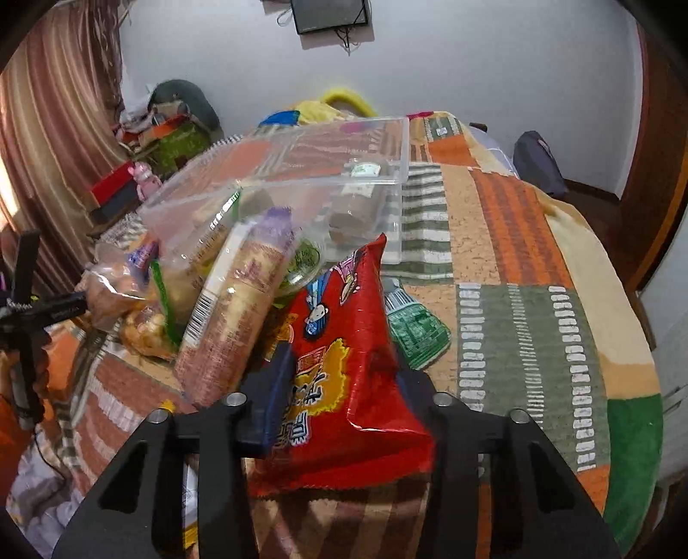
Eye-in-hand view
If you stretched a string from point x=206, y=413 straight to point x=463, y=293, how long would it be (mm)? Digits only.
156
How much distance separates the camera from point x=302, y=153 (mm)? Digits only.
291
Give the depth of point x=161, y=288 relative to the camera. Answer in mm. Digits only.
125
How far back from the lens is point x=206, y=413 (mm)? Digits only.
68
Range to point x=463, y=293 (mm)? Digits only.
158
